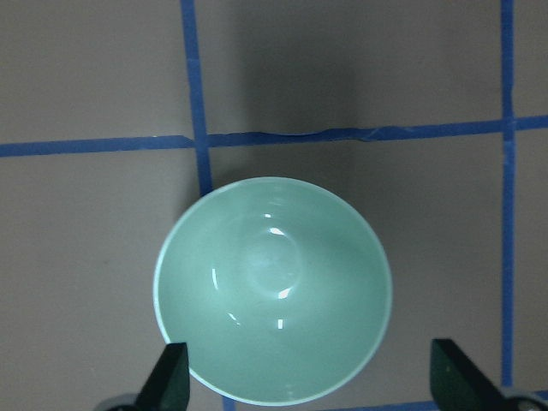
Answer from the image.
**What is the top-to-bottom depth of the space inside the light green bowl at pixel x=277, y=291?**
about 6.1 cm

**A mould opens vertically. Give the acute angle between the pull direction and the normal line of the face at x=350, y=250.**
about 63 deg

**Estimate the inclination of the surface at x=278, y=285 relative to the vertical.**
about 85 deg

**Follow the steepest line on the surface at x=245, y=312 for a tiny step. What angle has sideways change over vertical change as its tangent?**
about 63 deg

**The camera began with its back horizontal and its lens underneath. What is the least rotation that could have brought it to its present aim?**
about 9 deg

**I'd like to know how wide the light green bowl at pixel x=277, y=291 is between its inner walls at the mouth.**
about 14.0 cm

